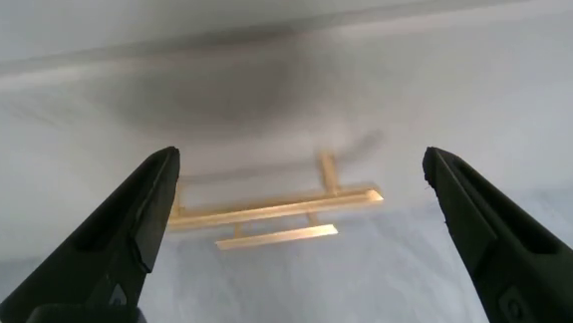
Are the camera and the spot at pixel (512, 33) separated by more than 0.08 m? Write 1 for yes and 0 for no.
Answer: 1
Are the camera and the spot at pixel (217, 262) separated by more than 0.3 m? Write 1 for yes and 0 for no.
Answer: 1
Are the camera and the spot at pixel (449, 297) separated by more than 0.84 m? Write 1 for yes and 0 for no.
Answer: 0
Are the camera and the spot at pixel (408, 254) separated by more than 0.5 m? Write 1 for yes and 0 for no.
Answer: 1
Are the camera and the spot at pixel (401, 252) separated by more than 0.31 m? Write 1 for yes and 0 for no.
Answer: 1
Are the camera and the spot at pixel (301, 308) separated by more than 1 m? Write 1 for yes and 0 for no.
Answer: 0
